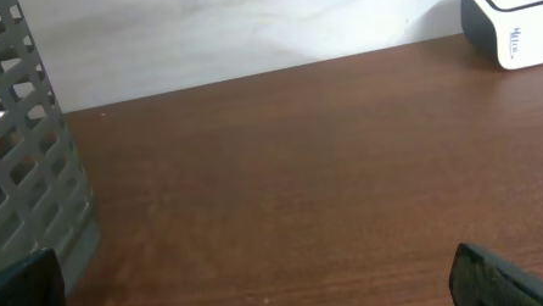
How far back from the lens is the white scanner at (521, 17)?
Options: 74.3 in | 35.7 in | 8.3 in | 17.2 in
17.2 in

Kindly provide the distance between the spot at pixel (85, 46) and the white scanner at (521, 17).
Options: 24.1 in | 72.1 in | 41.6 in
24.1 in

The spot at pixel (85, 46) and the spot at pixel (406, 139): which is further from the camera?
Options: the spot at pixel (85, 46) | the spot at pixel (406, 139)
the spot at pixel (85, 46)

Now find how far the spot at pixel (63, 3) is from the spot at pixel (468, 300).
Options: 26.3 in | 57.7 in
26.3 in

